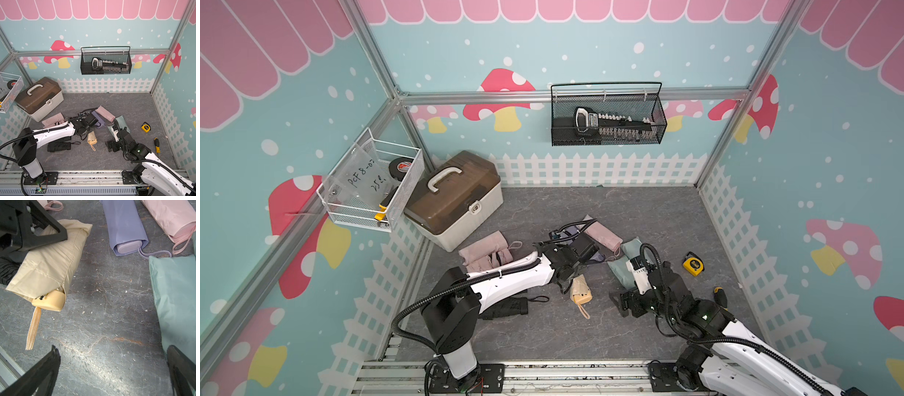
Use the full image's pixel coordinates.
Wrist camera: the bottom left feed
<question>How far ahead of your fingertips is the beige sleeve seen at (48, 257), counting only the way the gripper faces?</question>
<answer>about 10.3 cm</answer>
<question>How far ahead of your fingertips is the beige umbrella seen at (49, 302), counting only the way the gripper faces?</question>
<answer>about 6.9 cm</answer>
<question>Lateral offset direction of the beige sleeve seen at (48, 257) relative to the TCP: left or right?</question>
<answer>left</answer>
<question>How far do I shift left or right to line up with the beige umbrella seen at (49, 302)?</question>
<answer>left: 8.7 cm</answer>
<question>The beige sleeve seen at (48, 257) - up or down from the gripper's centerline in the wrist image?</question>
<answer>up</answer>
